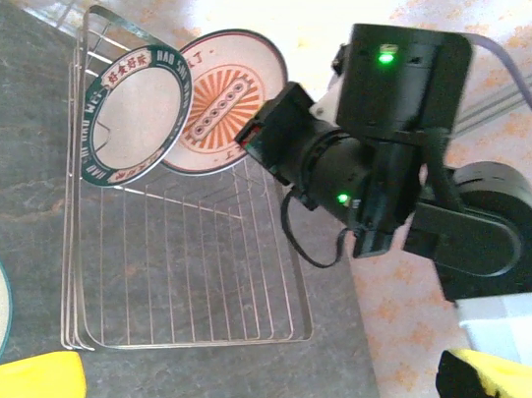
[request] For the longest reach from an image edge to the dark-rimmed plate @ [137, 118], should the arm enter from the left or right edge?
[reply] right
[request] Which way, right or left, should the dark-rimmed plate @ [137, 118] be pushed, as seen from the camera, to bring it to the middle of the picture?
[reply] right
